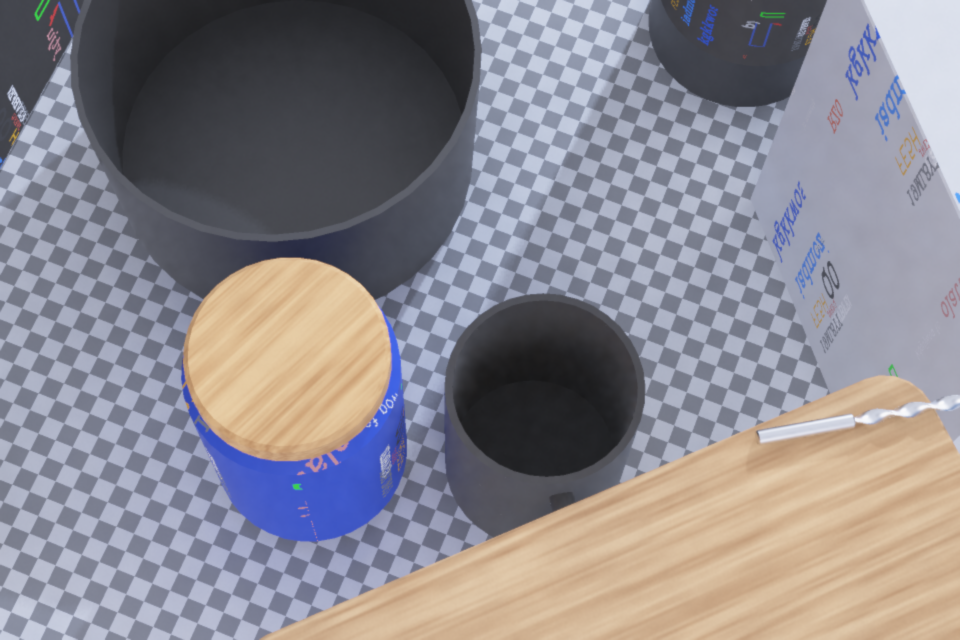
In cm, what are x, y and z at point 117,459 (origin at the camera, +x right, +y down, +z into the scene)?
(-15.7, 6.1, 75.9)

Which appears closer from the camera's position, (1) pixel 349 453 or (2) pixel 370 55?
(1) pixel 349 453

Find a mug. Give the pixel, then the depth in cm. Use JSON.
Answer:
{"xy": [538, 409], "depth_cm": 76.6}

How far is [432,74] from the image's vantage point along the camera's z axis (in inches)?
32.41

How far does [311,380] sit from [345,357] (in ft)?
0.049

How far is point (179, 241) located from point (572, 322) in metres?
0.166

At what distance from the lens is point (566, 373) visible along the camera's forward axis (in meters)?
0.753

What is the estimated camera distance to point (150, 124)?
812mm

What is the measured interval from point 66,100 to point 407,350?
8.01 inches

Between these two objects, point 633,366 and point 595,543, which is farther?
point 633,366

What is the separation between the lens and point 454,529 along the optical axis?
75.1 cm

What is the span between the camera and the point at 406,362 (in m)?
0.777

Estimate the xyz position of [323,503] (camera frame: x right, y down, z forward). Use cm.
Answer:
(-6.2, 7.2, 68.7)

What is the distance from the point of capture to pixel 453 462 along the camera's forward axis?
27.81 inches

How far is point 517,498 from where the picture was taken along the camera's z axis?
0.678 metres

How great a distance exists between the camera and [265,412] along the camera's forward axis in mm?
631

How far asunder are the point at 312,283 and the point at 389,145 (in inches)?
6.92

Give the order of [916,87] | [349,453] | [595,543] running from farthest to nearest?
1. [349,453]
2. [916,87]
3. [595,543]
